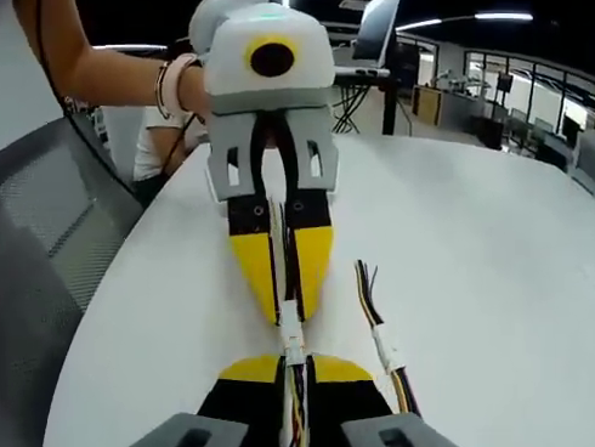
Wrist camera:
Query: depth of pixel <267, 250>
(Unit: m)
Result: 0.128
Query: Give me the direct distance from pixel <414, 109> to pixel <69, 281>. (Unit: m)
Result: 5.467
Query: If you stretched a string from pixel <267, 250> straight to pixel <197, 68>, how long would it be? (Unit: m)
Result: 0.184
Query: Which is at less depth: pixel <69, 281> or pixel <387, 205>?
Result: pixel <69, 281>
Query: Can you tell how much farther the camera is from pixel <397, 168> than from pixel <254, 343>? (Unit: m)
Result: 0.239
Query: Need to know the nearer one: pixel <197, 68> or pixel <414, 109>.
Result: pixel <197, 68>
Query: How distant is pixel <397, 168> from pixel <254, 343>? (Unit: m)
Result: 0.350
